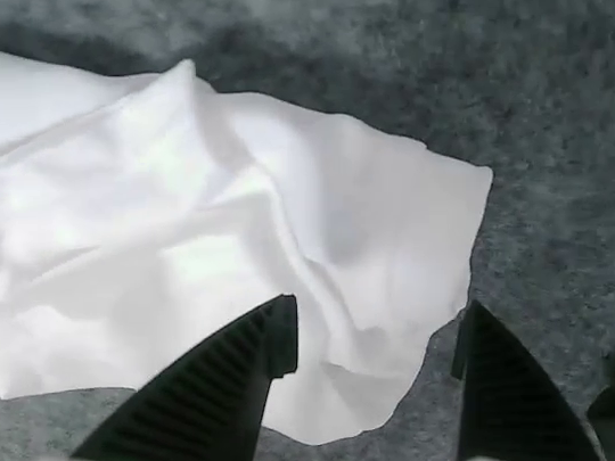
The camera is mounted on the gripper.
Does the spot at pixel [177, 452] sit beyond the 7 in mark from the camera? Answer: No
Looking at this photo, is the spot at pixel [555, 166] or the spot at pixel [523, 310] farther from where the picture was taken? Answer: The spot at pixel [523, 310]
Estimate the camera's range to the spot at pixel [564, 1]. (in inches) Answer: Around 5.1 in
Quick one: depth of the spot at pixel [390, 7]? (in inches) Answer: Around 5.3 in
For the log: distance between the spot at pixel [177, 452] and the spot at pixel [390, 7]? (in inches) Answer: Around 4.5 in
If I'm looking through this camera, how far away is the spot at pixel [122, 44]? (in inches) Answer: Around 5.8 in
